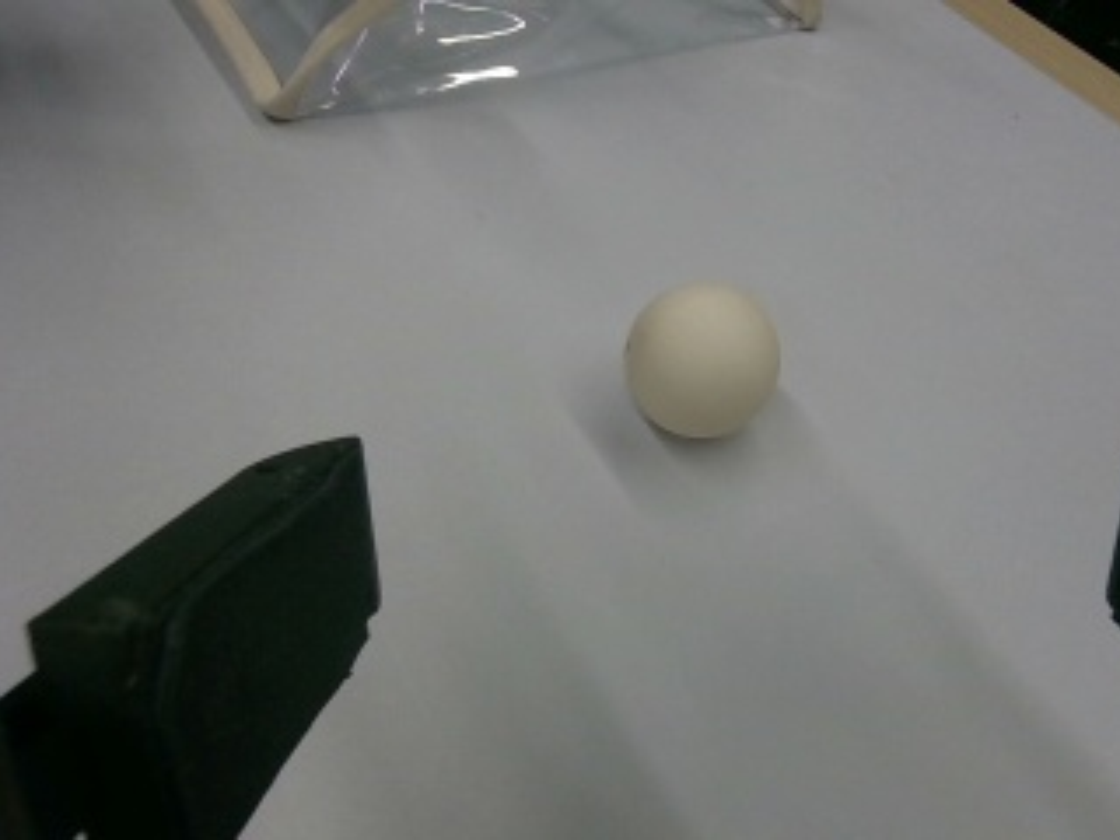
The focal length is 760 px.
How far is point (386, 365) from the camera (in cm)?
20.2
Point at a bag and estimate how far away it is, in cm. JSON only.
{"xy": [463, 43], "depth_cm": 30.1}
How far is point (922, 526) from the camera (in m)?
0.200
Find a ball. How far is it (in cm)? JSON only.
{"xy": [701, 362], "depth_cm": 17.8}
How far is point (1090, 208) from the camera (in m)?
0.305
